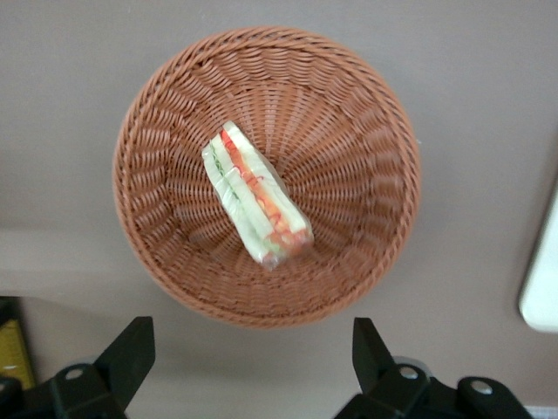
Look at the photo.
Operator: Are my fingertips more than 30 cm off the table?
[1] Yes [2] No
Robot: [2] No
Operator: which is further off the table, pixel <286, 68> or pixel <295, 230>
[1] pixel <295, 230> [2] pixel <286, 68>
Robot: [1] pixel <295, 230>
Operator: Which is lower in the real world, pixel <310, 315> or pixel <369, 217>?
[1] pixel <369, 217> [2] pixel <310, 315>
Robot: [1] pixel <369, 217>
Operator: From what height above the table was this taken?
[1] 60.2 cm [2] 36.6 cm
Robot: [2] 36.6 cm
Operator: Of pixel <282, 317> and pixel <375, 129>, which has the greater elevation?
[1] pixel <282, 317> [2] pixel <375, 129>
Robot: [1] pixel <282, 317>
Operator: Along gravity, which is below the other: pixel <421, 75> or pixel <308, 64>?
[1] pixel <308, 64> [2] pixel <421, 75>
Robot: [2] pixel <421, 75>
